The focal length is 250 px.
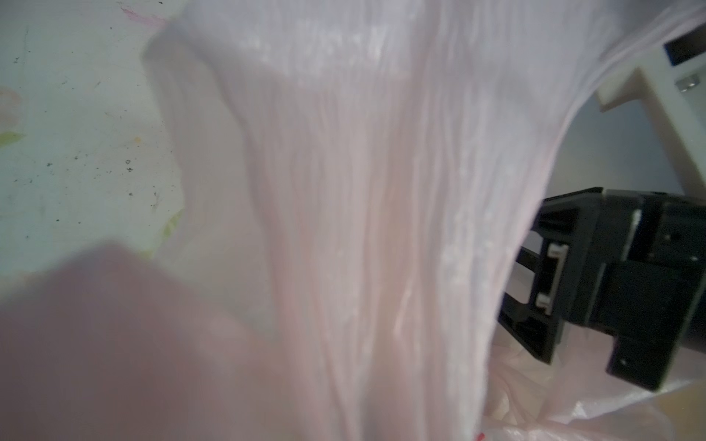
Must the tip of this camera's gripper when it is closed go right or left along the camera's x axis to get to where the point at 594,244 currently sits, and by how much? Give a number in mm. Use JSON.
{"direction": "right", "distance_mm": 85}

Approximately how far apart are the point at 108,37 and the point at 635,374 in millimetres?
379

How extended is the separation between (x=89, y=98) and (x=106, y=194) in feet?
0.266

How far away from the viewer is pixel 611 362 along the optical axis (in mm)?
76

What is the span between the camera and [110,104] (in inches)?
7.67

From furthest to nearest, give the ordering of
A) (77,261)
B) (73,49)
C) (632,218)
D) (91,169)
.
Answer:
1. (73,49)
2. (91,169)
3. (77,261)
4. (632,218)

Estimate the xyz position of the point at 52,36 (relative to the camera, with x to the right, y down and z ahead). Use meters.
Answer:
(-0.231, -0.152, 0.197)

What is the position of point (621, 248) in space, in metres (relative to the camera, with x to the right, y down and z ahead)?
(0.088, 0.003, 0.078)

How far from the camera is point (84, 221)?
0.531 feet

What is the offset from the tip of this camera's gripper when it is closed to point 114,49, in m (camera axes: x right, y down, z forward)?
(-0.196, -0.204, 0.118)

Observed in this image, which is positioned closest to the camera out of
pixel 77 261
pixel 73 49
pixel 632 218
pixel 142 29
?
pixel 632 218

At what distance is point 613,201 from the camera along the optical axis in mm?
82

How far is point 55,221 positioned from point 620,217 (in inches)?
11.13

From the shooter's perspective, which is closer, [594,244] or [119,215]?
[594,244]

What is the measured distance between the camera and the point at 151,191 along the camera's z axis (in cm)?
18.3

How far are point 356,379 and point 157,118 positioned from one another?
0.790 ft

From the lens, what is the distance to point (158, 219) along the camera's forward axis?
178 millimetres

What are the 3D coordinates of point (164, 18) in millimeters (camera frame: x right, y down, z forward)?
(-175, -202, 242)

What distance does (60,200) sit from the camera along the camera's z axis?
16.1 centimetres

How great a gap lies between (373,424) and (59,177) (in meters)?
0.245

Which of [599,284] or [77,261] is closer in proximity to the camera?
[599,284]

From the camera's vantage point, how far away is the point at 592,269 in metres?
0.082

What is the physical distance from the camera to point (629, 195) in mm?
84

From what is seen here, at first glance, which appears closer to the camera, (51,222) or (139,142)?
(51,222)

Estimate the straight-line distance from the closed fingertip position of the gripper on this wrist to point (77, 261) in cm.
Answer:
18.0

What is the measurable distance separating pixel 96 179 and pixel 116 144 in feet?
0.099
